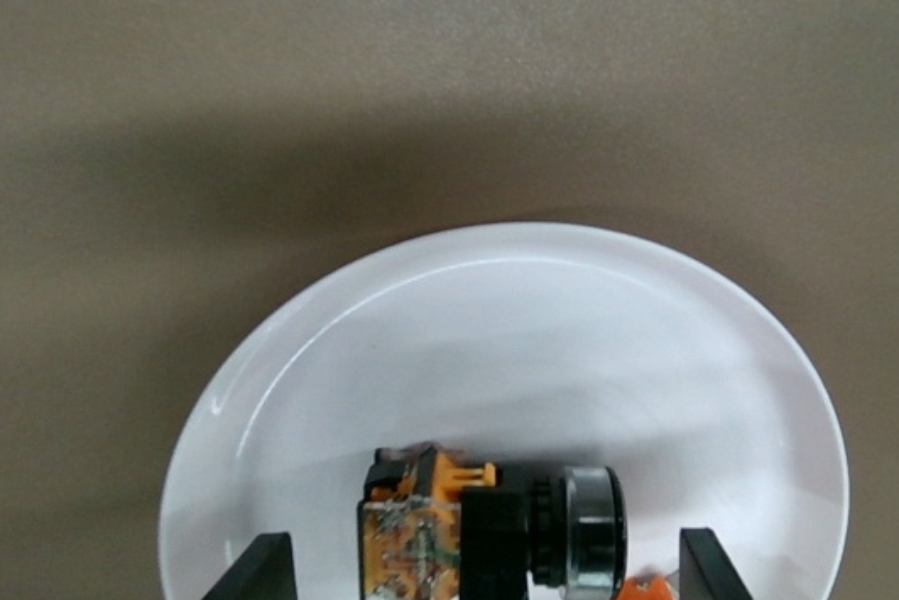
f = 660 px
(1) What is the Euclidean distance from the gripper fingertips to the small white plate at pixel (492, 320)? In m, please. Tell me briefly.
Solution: 0.056 meters, roughly.
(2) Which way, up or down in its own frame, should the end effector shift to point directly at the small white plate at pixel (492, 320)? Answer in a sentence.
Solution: In the end effector's frame, the vertical direction toward the small white plate at pixel (492, 320) is up.
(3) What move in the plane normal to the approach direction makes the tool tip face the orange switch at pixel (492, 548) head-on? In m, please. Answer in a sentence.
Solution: Shift it 0.001 meters to the right and 0.003 meters down.
